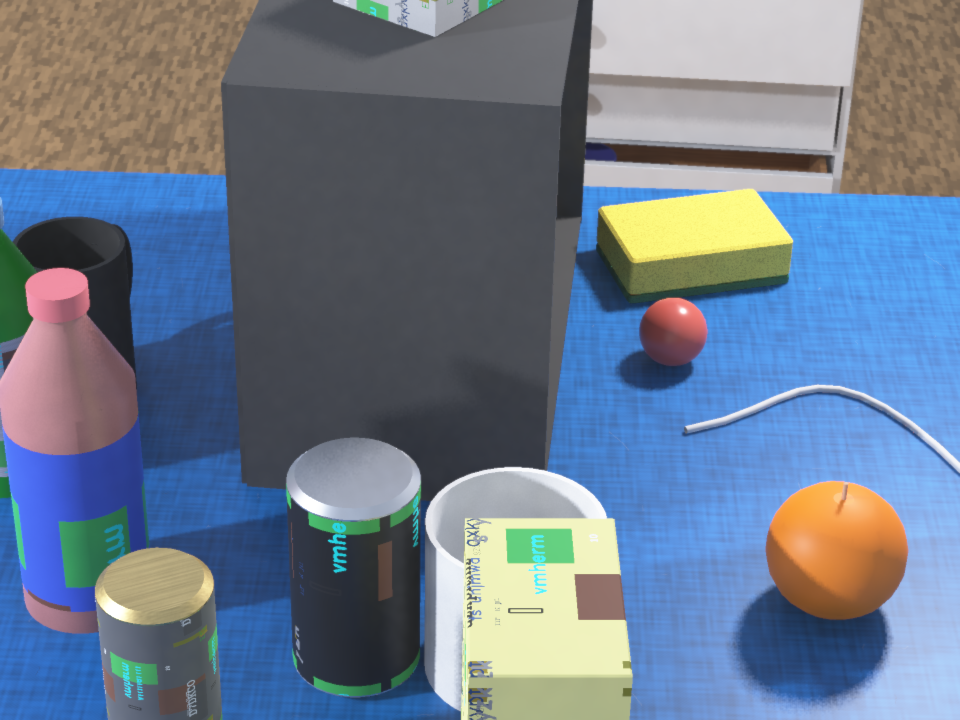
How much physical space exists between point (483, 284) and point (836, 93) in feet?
5.270

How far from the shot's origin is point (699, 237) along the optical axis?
1430 mm

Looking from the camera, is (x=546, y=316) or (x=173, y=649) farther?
(x=546, y=316)

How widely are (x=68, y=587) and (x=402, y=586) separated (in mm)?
183

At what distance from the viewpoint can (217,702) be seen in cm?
100.5

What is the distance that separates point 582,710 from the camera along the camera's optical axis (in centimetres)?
87.2

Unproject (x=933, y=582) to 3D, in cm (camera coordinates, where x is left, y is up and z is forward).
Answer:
(-25.0, -12.2, 119.0)

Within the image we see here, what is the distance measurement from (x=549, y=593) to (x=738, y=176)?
1850mm

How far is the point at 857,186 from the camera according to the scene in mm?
3518

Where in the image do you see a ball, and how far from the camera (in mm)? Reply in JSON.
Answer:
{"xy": [673, 331], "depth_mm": 1335}

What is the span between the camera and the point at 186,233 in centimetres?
148.8

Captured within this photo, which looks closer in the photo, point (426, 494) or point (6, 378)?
point (6, 378)

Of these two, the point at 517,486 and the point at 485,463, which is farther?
the point at 485,463

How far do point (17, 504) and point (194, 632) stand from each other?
0.620 feet

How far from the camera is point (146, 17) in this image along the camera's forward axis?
400.2 centimetres

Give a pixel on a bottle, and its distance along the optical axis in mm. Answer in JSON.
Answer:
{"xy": [70, 453], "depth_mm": 1077}

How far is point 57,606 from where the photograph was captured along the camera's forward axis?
1133mm

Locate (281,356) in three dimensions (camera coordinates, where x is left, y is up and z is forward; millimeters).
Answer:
(110, 2, 1198)

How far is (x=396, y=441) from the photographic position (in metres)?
1.222
